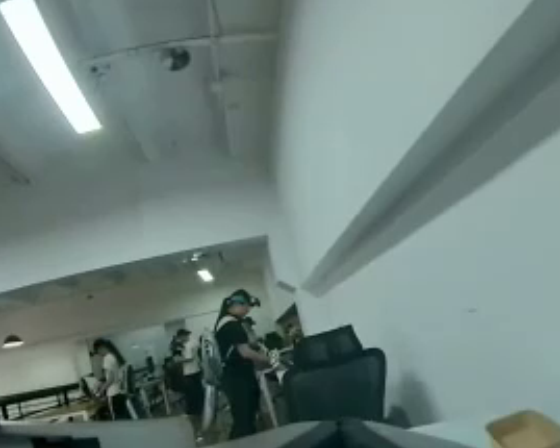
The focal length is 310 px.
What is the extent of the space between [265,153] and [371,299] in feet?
8.172

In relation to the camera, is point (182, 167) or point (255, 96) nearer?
point (255, 96)

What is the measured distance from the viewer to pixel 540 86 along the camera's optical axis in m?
0.541

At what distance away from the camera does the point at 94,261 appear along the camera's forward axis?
328.7cm

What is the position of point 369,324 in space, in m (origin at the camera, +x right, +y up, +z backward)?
(0.552, -0.624, -1.845)

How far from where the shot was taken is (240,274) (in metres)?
4.841

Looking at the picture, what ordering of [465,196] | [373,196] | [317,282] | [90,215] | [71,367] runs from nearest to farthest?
[465,196], [373,196], [317,282], [90,215], [71,367]

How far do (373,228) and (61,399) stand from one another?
209.00 inches

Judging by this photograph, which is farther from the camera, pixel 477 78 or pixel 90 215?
pixel 90 215

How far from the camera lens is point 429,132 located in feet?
2.564

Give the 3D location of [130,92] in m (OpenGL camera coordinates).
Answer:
(-1.290, 1.127, -2.622)

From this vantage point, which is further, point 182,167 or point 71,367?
point 71,367

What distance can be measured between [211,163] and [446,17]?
3.258 m

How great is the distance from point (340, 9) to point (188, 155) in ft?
9.205

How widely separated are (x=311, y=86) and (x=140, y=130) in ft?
6.832

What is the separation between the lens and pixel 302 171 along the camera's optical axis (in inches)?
86.87

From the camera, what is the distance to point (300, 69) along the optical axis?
72.08 inches

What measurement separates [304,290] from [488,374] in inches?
97.81

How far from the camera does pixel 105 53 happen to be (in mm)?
2086

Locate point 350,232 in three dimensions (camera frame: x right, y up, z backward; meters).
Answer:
(0.357, -0.038, -1.580)

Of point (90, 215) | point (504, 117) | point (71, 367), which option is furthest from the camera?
point (71, 367)

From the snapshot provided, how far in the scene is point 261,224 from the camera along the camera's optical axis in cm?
349.0

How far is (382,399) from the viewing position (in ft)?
3.822
